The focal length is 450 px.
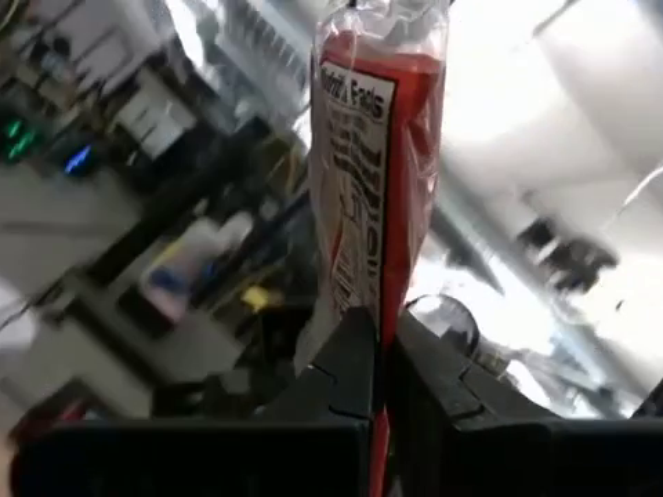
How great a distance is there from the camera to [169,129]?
4188 mm

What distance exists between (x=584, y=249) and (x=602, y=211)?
75.3 cm

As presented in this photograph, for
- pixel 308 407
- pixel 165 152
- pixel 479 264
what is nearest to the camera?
pixel 308 407

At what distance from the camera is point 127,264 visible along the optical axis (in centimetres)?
85.2

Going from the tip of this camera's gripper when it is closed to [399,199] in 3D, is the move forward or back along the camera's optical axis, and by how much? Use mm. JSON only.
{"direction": "back", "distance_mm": 25}

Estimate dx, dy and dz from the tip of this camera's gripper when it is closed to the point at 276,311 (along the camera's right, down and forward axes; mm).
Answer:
(-49, 24, 205)

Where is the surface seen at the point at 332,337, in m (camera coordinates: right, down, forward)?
(0.000, 0.017, 0.086)

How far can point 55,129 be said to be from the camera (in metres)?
4.02

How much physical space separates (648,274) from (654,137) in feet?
3.48

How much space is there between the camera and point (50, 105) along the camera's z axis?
394.3cm

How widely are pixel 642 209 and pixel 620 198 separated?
0.14m

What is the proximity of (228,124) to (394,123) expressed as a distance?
14.177ft

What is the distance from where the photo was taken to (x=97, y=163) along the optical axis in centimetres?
419.6

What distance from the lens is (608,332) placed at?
3575mm

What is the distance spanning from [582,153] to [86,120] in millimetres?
4062

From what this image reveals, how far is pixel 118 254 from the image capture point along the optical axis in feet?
2.78

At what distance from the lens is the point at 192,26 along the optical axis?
4.15m

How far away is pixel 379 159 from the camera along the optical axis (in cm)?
8.3

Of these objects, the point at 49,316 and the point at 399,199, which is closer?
the point at 399,199

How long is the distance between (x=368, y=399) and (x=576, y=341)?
419.1 centimetres

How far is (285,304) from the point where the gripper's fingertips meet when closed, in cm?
21.7

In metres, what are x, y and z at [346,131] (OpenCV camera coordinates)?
(0.003, -0.023, 0.088)

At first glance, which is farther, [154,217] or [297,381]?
[154,217]

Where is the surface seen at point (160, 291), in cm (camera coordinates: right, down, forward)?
(-35.5, 9.1, 92.8)

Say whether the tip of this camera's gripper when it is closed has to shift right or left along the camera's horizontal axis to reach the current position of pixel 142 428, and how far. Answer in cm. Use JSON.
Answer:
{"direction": "left", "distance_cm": 2.5}

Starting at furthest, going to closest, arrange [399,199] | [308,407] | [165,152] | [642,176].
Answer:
[165,152] > [642,176] > [399,199] > [308,407]

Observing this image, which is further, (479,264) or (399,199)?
(479,264)
